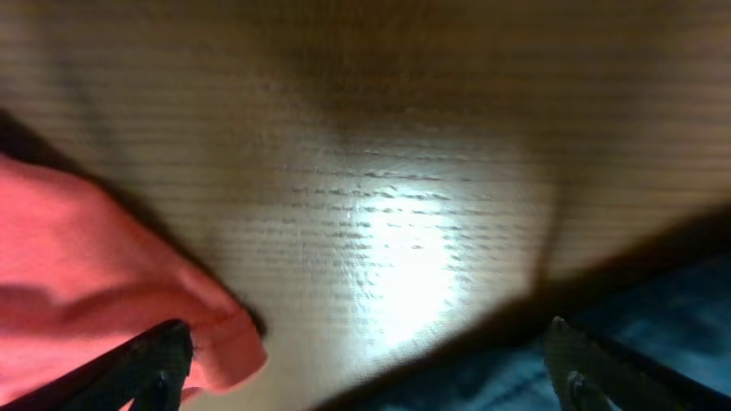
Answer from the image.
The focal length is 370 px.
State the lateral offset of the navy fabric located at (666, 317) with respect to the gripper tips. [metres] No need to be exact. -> My estimate is 0.08 m right.
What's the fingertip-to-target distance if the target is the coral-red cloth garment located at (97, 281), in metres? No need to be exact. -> I estimate 0.07 m.
